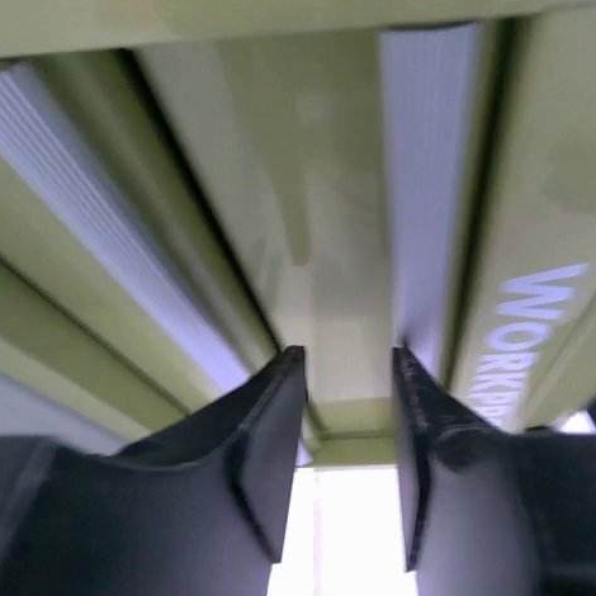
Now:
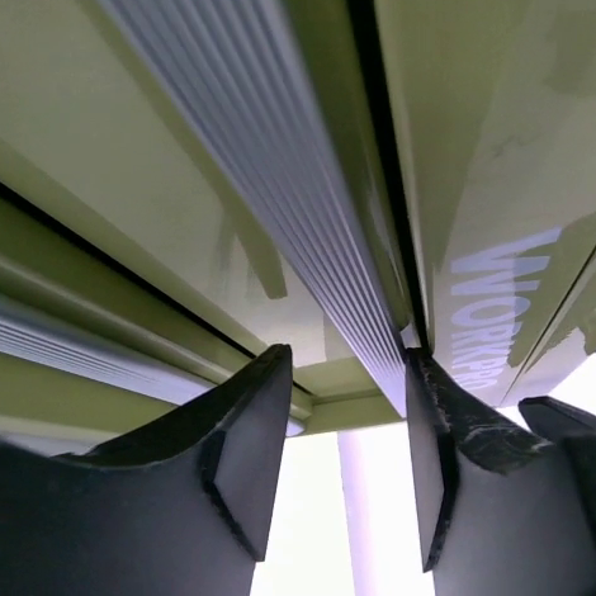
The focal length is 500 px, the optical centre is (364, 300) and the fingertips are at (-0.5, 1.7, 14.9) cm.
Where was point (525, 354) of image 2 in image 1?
[530, 390]
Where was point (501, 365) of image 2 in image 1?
[510, 402]
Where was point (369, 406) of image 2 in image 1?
[372, 447]
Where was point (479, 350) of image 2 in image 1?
[497, 380]
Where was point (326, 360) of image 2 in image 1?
[337, 400]
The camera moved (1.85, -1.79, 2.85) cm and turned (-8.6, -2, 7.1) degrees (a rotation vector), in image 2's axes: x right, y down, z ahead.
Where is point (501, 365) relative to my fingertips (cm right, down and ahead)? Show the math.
Same point in image 1: (510, 402)
Lens distortion: small
Without the rotation = (510, 402) rotated by (8.6, 2, -7.1) degrees = (533, 307)
Disparity in y = 307 − 365 = -58 px
Pixels from centre = 307 − 300 = 7 px
Depth = (focal length × move down − pixels from centre × move ahead) ÷ disparity = (500 × (-1.79) − 7 × 2.85) ÷ (-58) = (-895 − 19.95) ÷ (-58) = -914.95 ÷ (-58) = 15.8 cm
Right of the camera = (x − centre x) × depth ÷ focal length = (501 − 364) × 15.8 ÷ 500 = 4.3 cm
Down from the camera = (y − centre y) × depth ÷ focal length = (365 − 300) × 15.8 ÷ 500 = 2.1 cm
Offset = (right, down, depth) − fingertips = (4.3, 2.1, 15.8) − (-0.5, 1.7, 14.9) = (4.8, 0.4, 0.9) cm
Between the fingers? maybe
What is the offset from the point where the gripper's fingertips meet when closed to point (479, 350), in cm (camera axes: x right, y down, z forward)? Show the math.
Same point in image 1: (497, 380)
Lens distortion: small
Without the rotation = (497, 380) rotated by (8.6, 2, -7.1) degrees = (519, 287)
Disparity in y = 287 − 350 = -63 px
Pixels from centre = 287 − 300 = -13 px
Depth = (focal length × move down − pixels from centre × move ahead) ÷ disparity = (500 × (-1.79) − (-13) × 2.85) ÷ (-63) = (-895 − (-37.05)) ÷ (-63) = -857.95 ÷ (-63) = 13.6 cm
Right of the camera = (x − centre x) × depth ÷ focal length = (479 − 364) × 13.6 ÷ 500 = 3.1 cm
Down from the camera = (y − centre y) × depth ÷ focal length = (350 − 300) × 13.6 ÷ 500 = 1.4 cm
Offset = (right, down, depth) − fingertips = (3.1, 1.4, 13.6) − (-0.5, 1.7, 14.9) = (3.6, -0.3, -1.3) cm
Between the fingers? maybe
